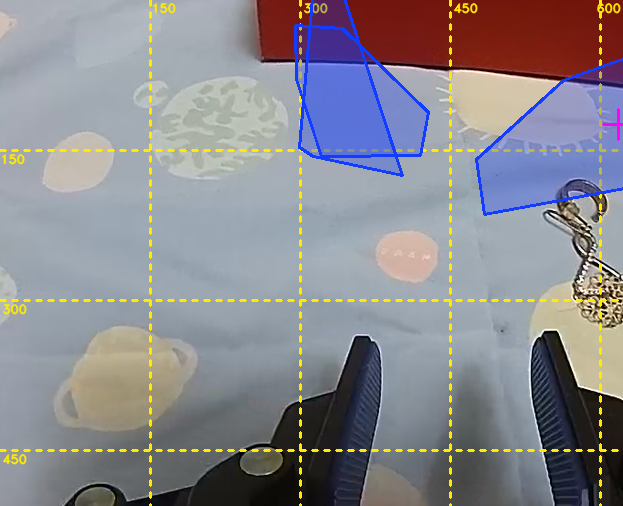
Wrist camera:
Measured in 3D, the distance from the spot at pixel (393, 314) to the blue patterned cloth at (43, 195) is 5 inches.
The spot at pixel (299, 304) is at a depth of 7 inches.
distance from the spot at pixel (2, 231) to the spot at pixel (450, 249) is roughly 6 inches
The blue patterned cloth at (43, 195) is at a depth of 8 inches.
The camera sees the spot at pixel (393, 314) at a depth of 6 inches.
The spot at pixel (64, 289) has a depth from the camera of 7 inches.
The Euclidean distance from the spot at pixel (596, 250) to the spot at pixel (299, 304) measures 4 inches.
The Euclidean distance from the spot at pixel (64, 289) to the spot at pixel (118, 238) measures 1 inch.
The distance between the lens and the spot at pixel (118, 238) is 7 inches.
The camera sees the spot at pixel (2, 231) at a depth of 7 inches.
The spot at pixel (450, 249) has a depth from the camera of 7 inches.
